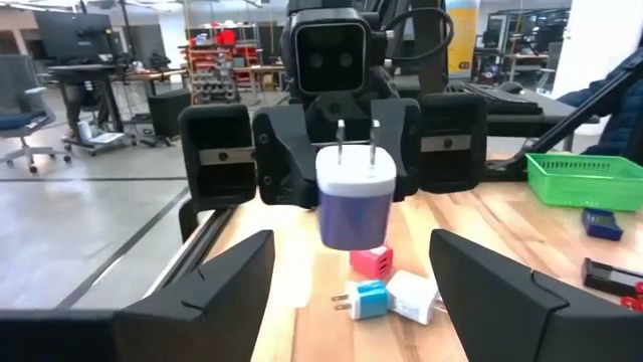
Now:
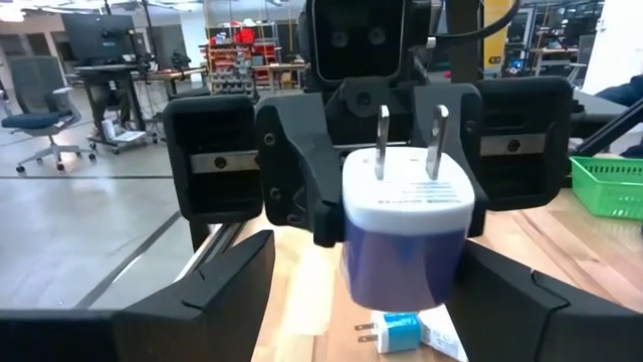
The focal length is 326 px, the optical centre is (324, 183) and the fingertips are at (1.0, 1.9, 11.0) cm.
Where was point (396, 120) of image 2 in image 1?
[358, 124]
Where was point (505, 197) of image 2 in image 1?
[440, 182]
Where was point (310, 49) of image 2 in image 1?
[293, 68]
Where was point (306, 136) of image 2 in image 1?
[291, 136]
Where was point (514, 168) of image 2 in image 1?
[449, 161]
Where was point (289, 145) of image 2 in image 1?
[278, 143]
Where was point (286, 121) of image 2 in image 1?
[276, 125]
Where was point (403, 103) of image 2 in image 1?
[365, 110]
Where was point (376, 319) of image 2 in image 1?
[349, 289]
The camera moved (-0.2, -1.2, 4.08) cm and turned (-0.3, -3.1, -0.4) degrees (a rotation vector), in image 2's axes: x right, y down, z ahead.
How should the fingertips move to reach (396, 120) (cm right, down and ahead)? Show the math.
Match in image 1: (358, 124)
Lens distortion: small, but there's too little parallax to triangulate reliably
Estimated depth ~ 15.0 cm
Right of the camera = (x - centre x) * depth / focal length = (396 - 324) * 15.0 / 326 = 3.3 cm
Down from the camera = (y - centre y) * depth / focal length = (120 - 183) * 15.0 / 326 = -2.9 cm
From the fingertips = (right, down, depth) - fingertips = (3.3, -2.9, 15.0) - (1.0, 1.9, 11.0) = (2.3, -4.8, 4.0) cm
Between the fingers? no
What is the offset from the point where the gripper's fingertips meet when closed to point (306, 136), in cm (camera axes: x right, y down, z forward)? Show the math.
Match in image 1: (291, 136)
Lens distortion: small
With the camera's turn undone = (291, 136) rotated by (0.3, 3.1, 0.4) degrees = (309, 134)
Parallax in x = 309 - 306 = 3 px, too small to triangulate
Estimated depth ~ 11.9 cm
Right of the camera = (x - centre x) * depth / focal length = (306 - 324) * 11.9 / 326 = -0.7 cm
Down from the camera = (y - centre y) * depth / focal length = (136 - 183) * 11.9 / 326 = -1.7 cm
From the fingertips = (right, down, depth) - fingertips = (-0.7, -1.7, 11.9) - (1.0, 1.9, 11.0) = (-1.7, -3.6, 0.9) cm
Between the fingers? no
